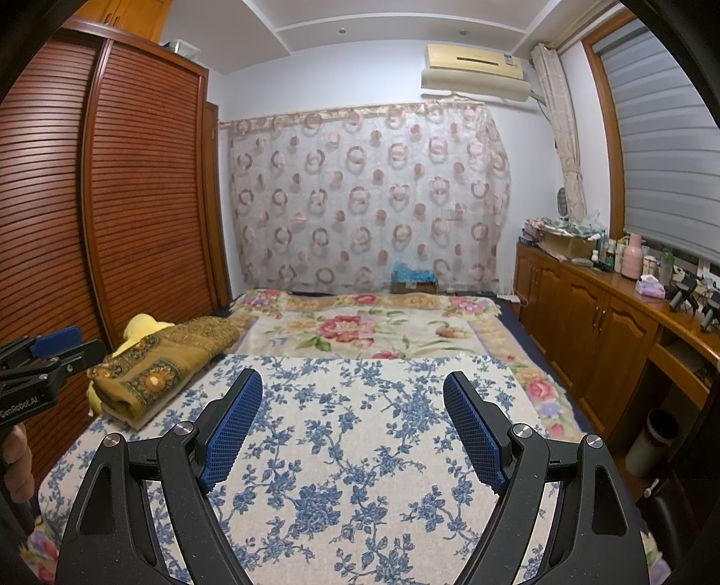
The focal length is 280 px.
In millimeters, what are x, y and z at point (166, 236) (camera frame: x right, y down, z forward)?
(-816, -267, 980)

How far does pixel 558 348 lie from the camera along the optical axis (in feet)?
4.29

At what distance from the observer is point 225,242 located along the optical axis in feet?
7.12

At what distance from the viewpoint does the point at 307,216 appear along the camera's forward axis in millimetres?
2100

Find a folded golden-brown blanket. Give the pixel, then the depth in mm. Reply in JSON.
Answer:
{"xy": [167, 360], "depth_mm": 379}

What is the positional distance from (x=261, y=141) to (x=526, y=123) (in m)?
2.18

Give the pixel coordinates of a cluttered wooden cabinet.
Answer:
[599,324]

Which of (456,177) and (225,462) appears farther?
(456,177)

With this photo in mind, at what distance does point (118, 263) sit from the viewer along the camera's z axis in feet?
2.38

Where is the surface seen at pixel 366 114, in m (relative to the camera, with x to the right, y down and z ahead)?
(0.092, -1.398, 1.767)

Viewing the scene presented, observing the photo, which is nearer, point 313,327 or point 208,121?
point 313,327

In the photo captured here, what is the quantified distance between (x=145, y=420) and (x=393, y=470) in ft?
1.18

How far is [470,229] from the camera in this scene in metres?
1.92

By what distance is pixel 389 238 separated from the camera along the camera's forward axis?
2.08 metres

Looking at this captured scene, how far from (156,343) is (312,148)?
6.350 ft

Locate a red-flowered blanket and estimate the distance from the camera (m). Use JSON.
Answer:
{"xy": [360, 333], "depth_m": 1.143}

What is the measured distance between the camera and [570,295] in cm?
118.8

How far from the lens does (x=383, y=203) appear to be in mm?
1998

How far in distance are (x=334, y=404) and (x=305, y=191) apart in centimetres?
197.1

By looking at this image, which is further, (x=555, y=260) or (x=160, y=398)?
(x=555, y=260)
